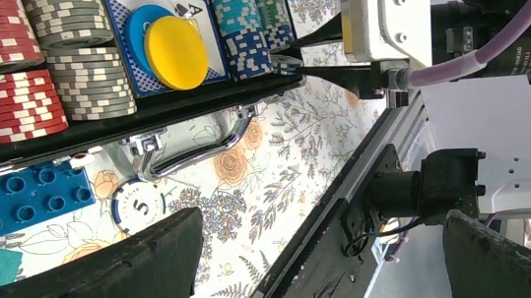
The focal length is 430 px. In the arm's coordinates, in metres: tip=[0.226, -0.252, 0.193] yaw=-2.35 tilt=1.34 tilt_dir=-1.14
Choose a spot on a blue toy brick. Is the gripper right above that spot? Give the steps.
Blue toy brick: pixel (8, 203)
Spot straight below the gripper: (57, 239)
Error right in the picture ≈ -0.032 m
Error up in the picture ≈ 0.016 m
Picture right, in the arm's axes = (cos(yaw), sin(yaw)) = (cos(-2.35), sin(-2.35)) = (-0.703, -0.711)
Picture up, in the arm's axes = (-sin(yaw), cos(yaw)) = (0.711, -0.703)
Move = error right × picture right + error up × picture up = -0.032 × (-0.703, -0.711) + 0.016 × (0.711, -0.703) = (0.034, 0.012) m
Target = tip + move = (0.226, -0.252) + (0.034, 0.012) = (0.260, -0.240) m
Length of the move = √(0.034² + 0.012²) = 0.036 m
Lined up (within 0.02 m)? 0.036 ≥ 0.02, so no
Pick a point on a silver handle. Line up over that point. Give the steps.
Silver handle: pixel (153, 168)
Spot straight below the gripper: (57, 239)
Error right in the picture ≈ 0.054 m
Error up in the picture ≈ 0.055 m
Picture right, in the arm's axes = (cos(yaw), sin(yaw)) = (cos(-2.35), sin(-2.35)) = (-0.703, -0.711)
Picture up, in the arm's axes = (-sin(yaw), cos(yaw)) = (0.711, -0.703)
Move = error right × picture right + error up × picture up = 0.054 × (-0.703, -0.711) + 0.055 × (0.711, -0.703) = (0.001, -0.077) m
Target = tip + move = (0.226, -0.252) + (0.001, -0.077) = (0.227, -0.329) m
Length of the move = √(0.001² + (-0.077)²) = 0.077 m
Lined up already (within 0.02 m)? 0.077 ≥ 0.02, so no
